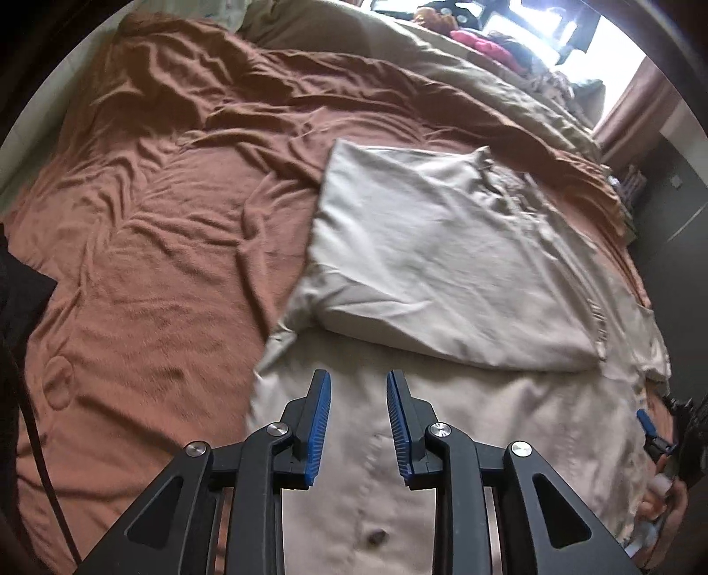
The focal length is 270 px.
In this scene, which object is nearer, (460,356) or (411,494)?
(411,494)

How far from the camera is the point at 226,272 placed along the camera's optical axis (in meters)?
0.219

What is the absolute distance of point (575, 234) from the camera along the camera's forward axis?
42.5 cm

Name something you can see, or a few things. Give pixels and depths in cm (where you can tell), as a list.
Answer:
- beige duvet [398,67]
- black cable [44,469]
- beige zip jacket [487,420]: 20.7 cm
- brown bed cover [155,221]: 22.1 cm
- black garment [18,292]

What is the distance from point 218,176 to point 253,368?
236 mm

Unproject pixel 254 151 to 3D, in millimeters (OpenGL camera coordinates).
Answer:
(-131, 202, -298)

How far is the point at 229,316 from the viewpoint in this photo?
202 mm

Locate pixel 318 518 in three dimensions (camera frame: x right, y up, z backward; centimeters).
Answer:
(-2.4, -14.3, -14.1)

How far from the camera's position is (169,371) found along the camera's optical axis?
0.546 ft

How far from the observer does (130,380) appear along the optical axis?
152 millimetres

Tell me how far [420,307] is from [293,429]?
0.181 m

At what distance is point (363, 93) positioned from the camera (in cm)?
43.3

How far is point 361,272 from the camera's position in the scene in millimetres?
228

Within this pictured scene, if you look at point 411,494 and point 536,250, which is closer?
point 411,494

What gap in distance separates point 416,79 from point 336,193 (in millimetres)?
458

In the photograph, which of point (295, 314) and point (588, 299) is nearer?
point (295, 314)

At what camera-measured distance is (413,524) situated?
0.489ft

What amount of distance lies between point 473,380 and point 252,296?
20.8 cm
